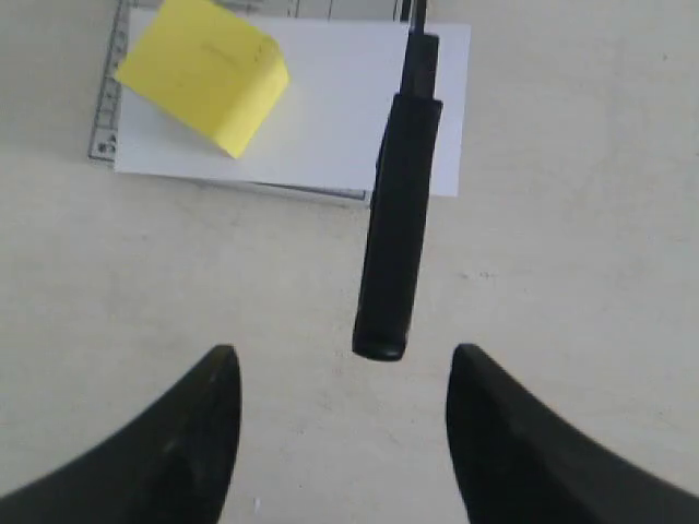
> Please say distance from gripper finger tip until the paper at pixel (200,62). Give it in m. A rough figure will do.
0.20
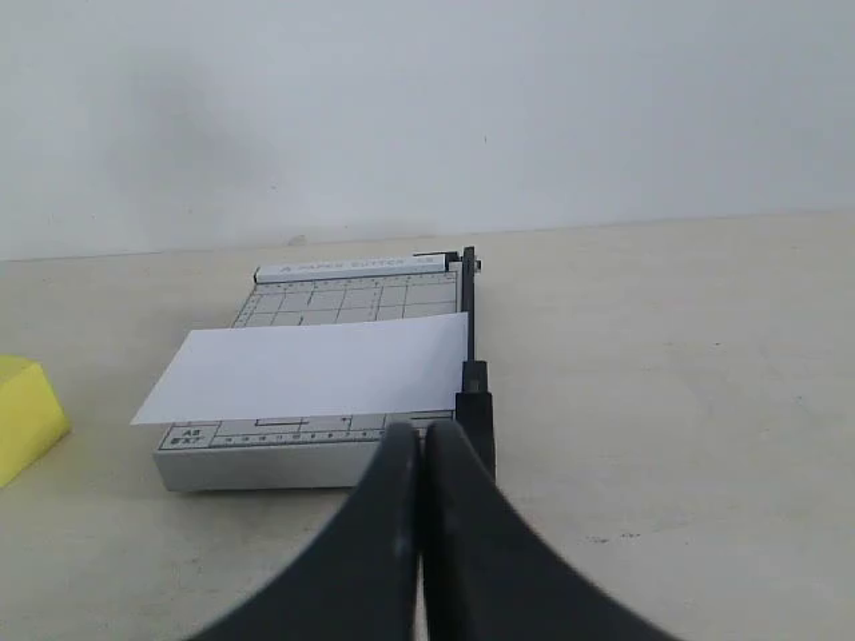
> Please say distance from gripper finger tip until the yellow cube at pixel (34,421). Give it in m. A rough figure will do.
0.42
